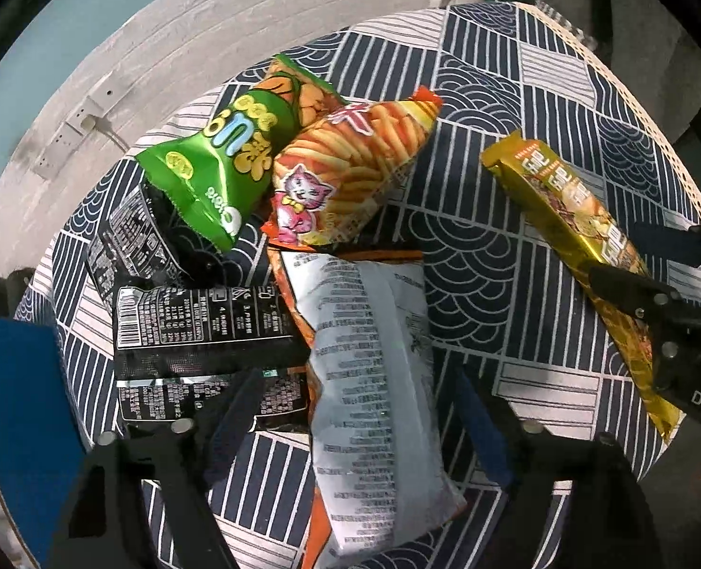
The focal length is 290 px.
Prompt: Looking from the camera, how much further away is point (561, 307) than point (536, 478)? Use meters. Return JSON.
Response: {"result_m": 0.092}

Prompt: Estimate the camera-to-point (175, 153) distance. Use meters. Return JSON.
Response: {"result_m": 0.119}

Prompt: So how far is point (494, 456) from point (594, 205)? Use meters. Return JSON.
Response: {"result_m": 0.144}

